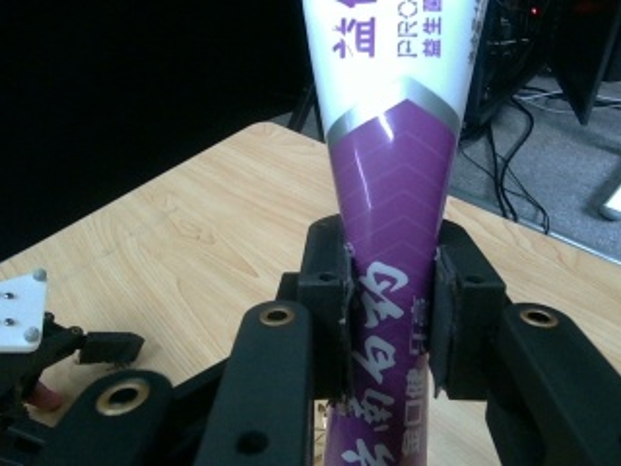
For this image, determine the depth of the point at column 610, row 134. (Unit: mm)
1427 millimetres.

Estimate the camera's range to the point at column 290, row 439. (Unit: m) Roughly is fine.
That's 0.05 metres.

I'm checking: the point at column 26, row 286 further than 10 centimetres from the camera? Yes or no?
Yes.

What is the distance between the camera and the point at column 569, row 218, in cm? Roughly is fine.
It's roughly 117 centimetres from the lens.

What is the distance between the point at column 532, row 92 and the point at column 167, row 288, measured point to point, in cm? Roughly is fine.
They're about 182 centimetres apart.

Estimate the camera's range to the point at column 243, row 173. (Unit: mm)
522 millimetres.

